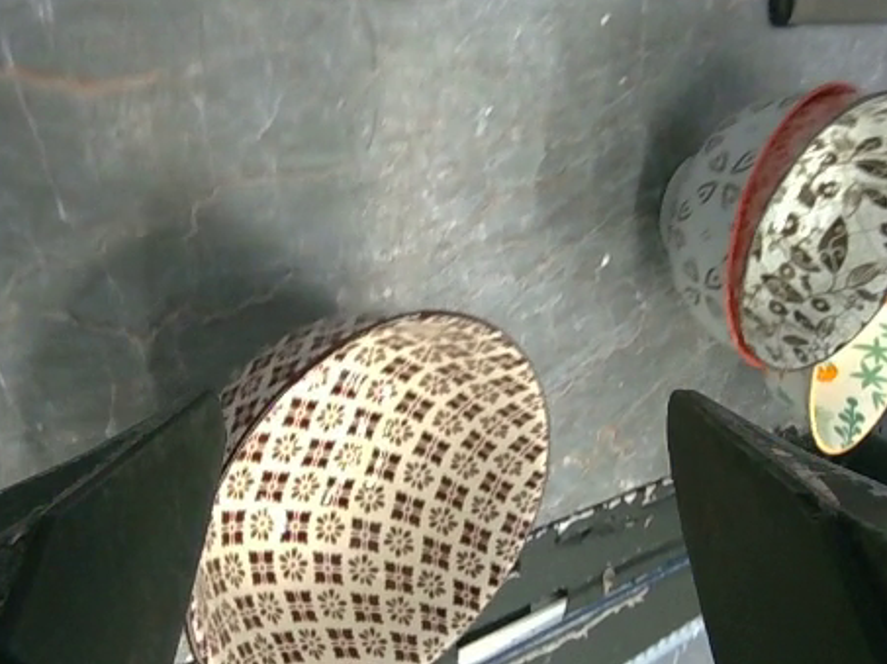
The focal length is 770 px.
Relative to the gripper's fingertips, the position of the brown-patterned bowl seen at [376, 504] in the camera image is lower.
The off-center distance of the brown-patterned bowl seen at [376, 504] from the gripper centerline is 2.2 cm left.
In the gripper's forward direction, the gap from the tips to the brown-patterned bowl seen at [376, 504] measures 2.7 cm.
